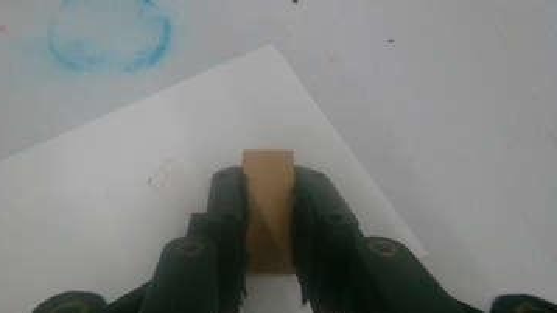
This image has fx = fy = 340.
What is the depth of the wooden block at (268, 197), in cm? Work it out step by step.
True span ≈ 3.4 cm
Opposite edges: (268, 151), (268, 273)
Span in the image = 273 − 151 = 122 px
Distance from the camera = focal length × true span / span in the image = 340 × 3.4 / 122 = 9.5 cm
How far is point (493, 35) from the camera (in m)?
0.152
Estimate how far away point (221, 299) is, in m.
0.078
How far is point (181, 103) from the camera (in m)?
0.128
